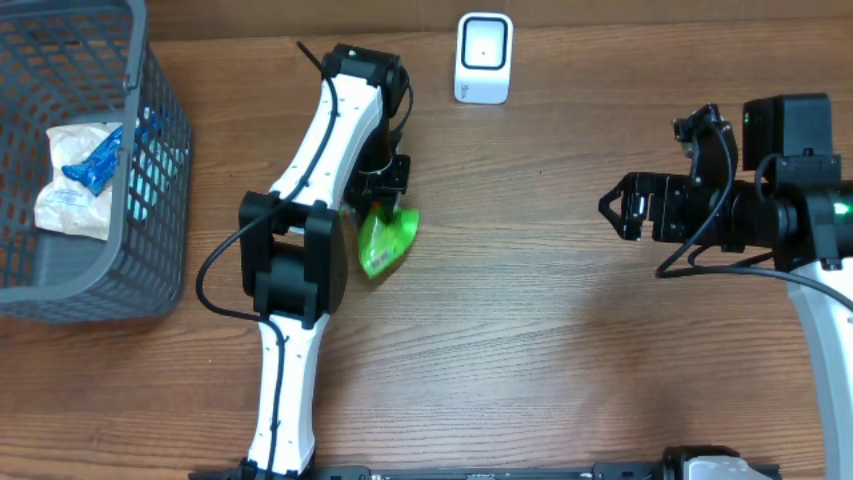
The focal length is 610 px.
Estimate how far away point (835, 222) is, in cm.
42.0
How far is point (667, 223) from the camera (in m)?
0.583
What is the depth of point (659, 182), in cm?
58.6
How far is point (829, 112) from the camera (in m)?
0.473
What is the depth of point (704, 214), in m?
0.561
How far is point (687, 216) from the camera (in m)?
0.582
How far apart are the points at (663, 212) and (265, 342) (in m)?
0.415
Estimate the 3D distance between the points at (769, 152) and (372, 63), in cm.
40.3
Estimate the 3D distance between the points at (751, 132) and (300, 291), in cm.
42.8
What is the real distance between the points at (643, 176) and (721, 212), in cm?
8.2
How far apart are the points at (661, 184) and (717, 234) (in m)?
0.068
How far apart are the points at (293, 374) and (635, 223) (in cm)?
37.9
